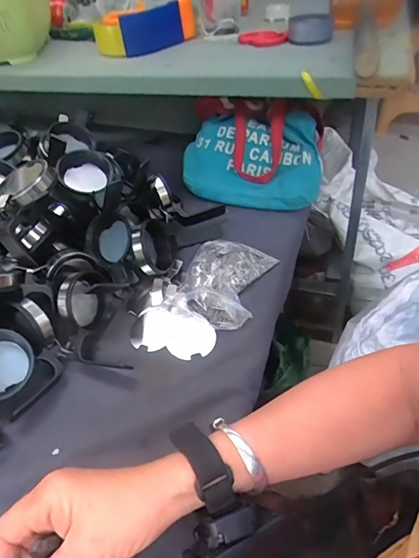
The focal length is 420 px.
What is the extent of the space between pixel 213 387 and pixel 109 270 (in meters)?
0.203

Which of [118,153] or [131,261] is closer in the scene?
[131,261]

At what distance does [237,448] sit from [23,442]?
8.82 inches

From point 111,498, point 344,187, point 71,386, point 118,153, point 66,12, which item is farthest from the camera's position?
point 344,187

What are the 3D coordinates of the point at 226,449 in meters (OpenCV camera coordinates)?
(0.012, 0.122, 0.298)

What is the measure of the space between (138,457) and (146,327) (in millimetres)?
153

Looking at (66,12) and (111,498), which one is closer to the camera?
(111,498)

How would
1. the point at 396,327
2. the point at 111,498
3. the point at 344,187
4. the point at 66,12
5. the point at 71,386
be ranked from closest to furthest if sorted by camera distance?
the point at 111,498
the point at 71,386
the point at 396,327
the point at 66,12
the point at 344,187

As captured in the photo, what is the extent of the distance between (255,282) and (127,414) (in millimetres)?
222

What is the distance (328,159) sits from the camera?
1.004 m

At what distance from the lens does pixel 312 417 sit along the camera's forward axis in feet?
1.030

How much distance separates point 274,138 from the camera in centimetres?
63.0

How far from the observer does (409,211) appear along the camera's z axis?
3.530 ft

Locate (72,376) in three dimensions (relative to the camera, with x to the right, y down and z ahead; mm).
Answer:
(-147, 105, 449)

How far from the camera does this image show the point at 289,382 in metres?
0.801

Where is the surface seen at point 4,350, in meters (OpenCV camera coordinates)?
(-0.215, 0.075, 0.436)

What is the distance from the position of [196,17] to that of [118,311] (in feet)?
1.647

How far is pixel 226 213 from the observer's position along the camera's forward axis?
622mm

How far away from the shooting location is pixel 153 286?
0.544 metres

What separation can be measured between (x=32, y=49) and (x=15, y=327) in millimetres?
508

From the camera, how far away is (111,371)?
44.6 cm

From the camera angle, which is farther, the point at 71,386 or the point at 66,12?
the point at 66,12

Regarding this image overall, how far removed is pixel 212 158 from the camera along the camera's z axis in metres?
0.656
